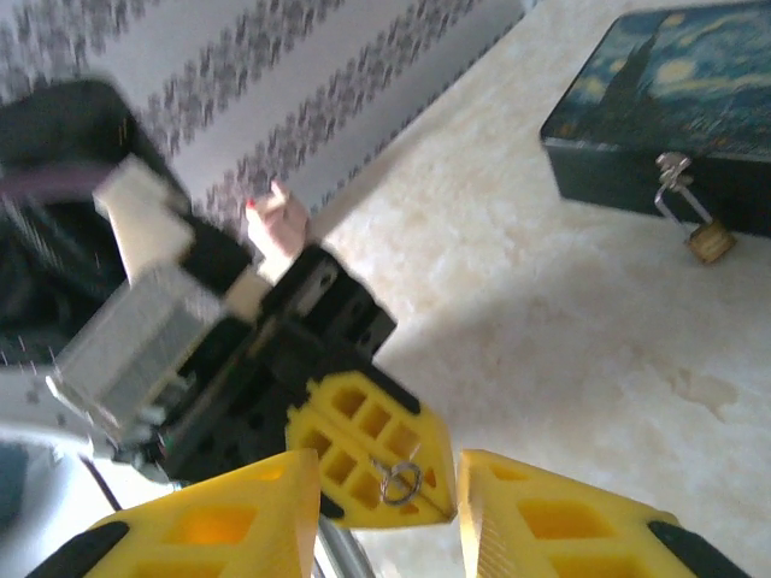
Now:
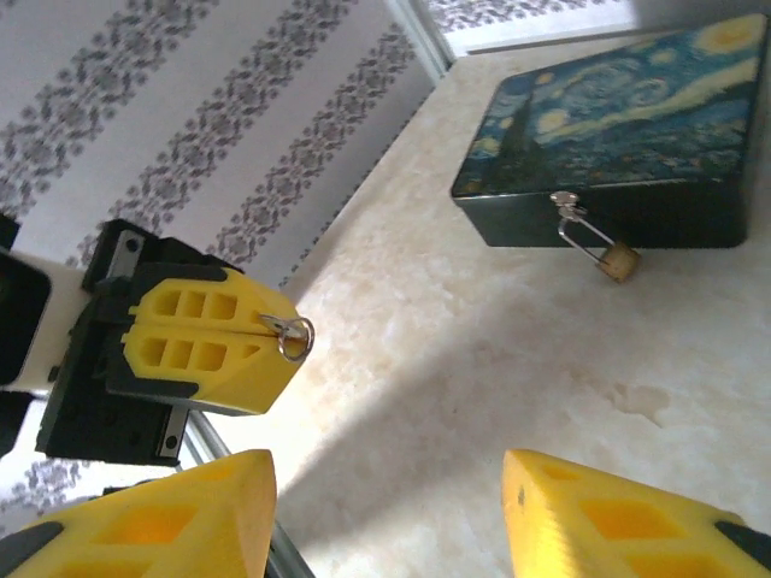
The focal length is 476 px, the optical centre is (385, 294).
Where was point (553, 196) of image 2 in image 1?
[661, 158]
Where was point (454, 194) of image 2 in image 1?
[543, 135]
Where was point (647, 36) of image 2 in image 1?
out of view
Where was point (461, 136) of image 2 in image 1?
[549, 74]
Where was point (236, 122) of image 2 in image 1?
[310, 12]
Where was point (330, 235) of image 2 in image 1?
[385, 156]
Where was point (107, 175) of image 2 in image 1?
[166, 45]
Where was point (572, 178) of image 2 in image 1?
[689, 141]
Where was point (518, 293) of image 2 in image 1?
[587, 254]
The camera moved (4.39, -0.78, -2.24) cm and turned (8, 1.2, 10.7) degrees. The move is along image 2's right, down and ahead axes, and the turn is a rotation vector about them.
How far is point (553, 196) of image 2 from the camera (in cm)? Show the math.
Match in image 1: (661, 158)
Lens distortion: small
With the camera's turn undone = (661, 158) rotated by (-8, -1.2, -10.7) degrees = (616, 183)
Disparity in x = 616 − 553 = 63 px
Pixels from centre = 616 − 385 = 231 px
Depth = (focal length × move right − pixels from centre × move ahead) ÷ disparity = (476 × 4.39 − 231 × (-2.24)) ÷ 63 = (2089.64 − (-517.44)) ÷ 63 = 2607.08 ÷ 63 = 41.4 cm
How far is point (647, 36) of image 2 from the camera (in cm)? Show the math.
Match in image 1: out of view, so can't triangulate
Estimated depth ≈ 56.3 cm
